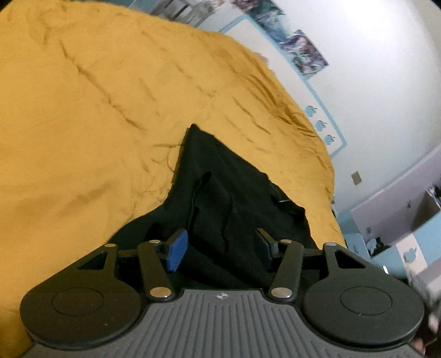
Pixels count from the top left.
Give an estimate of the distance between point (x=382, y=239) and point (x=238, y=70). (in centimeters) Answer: 223.6 centimeters.
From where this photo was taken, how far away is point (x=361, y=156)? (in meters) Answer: 1.821 meters.
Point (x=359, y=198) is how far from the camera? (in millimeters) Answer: 1998 millimeters.
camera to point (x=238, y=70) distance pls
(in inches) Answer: 48.9 inches.
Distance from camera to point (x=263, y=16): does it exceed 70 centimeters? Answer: Yes.
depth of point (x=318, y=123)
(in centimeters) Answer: 181.1 centimeters.
